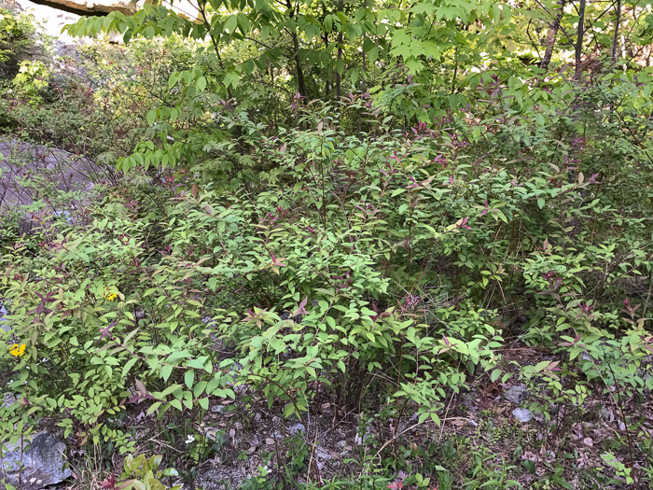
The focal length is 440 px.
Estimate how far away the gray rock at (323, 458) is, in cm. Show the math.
Edge pixels: (320, 445), (320, 470)
Actual size ≈ 13.8 cm
Size in pixels = 470 - 445 = 25 px
Depth = focal length × actual size / size in pixels = 440 × 13.8 / 25 = 242.9 cm
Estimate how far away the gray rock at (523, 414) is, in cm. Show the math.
Edge pixels: (512, 414), (533, 414)
Actual size ≈ 13.1 cm
Size in pixels = 533 - 512 = 21 px
Depth = focal length × actual size / size in pixels = 440 × 13.1 / 21 = 274.5 cm
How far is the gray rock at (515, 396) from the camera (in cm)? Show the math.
Edge pixels: (504, 395), (527, 395)
Actual size ≈ 15.3 cm
Size in pixels = 527 - 504 = 23 px
Depth = focal length × actual size / size in pixels = 440 × 15.3 / 23 = 292.7 cm
